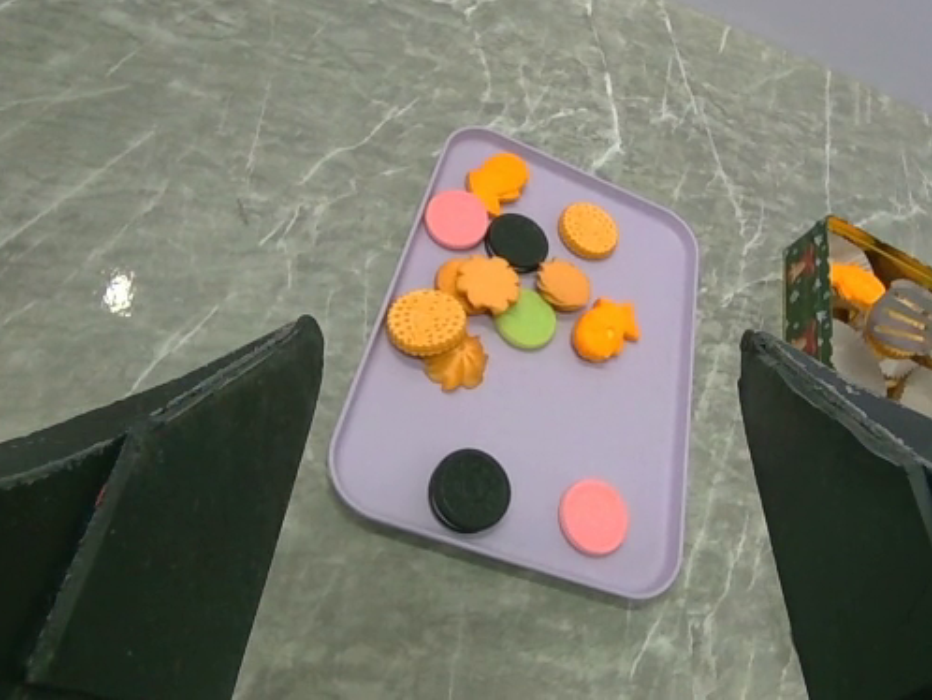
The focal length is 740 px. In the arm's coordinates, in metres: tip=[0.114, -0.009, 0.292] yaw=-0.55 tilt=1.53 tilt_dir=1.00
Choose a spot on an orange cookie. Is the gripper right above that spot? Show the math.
Orange cookie: pixel (423, 320)
Spot straight below the gripper: (296, 605)
Gap right in the picture: about 0.037 m
Gap up in the picture: about 0.160 m
Picture right, in the arm's axes = (cos(yaw), sin(yaw)) = (cos(-0.55), sin(-0.55)) = (0.853, -0.523)
Picture up, in the arm's axes = (-sin(yaw), cos(yaw)) = (0.523, 0.853)
Move = gap right * picture right + gap up * picture up = 0.037 * (0.853, -0.523) + 0.160 * (0.523, 0.853) = (0.115, 0.117) m
New position = tip + move = (0.114, -0.009) + (0.115, 0.117) = (0.229, 0.108) m
Distance to move = sqrt(0.115^2 + 0.117^2) = 0.164 m
Lined up (within 0.02 m)? 0.164 >= 0.02, so no
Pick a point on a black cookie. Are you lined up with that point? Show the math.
Black cookie: pixel (470, 483)
Spot straight below the gripper: (296, 605)
Gap right in the picture: about 0.078 m
Gap up in the picture: about 0.068 m
Picture right, in the arm's axes = (cos(yaw), sin(yaw)) = (cos(-0.55), sin(-0.55)) = (0.853, -0.523)
Picture up, in the arm's axes = (-sin(yaw), cos(yaw)) = (0.523, 0.853)
Move = gap right * picture right + gap up * picture up = 0.078 * (0.853, -0.523) + 0.068 * (0.523, 0.853) = (0.102, 0.017) m
New position = tip + move = (0.114, -0.009) + (0.102, 0.017) = (0.216, 0.008) m
Distance to move = sqrt(0.102^2 + 0.017^2) = 0.103 m
Lined up (within 0.02 m)? 0.103 >= 0.02, so no
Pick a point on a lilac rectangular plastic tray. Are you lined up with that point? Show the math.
Lilac rectangular plastic tray: pixel (566, 420)
Spot straight below the gripper: (296, 605)
Gap right in the picture: about 0.142 m
Gap up in the picture: about 0.125 m
Picture right, in the arm's axes = (cos(yaw), sin(yaw)) = (cos(-0.55), sin(-0.55)) = (0.853, -0.523)
Picture up, in the arm's axes = (-sin(yaw), cos(yaw)) = (0.523, 0.853)
Move = gap right * picture right + gap up * picture up = 0.142 * (0.853, -0.523) + 0.125 * (0.523, 0.853) = (0.187, 0.032) m
New position = tip + move = (0.114, -0.009) + (0.187, 0.032) = (0.301, 0.023) m
Distance to move = sqrt(0.187^2 + 0.032^2) = 0.190 m
Lined up (within 0.02 m)? 0.190 >= 0.02, so no
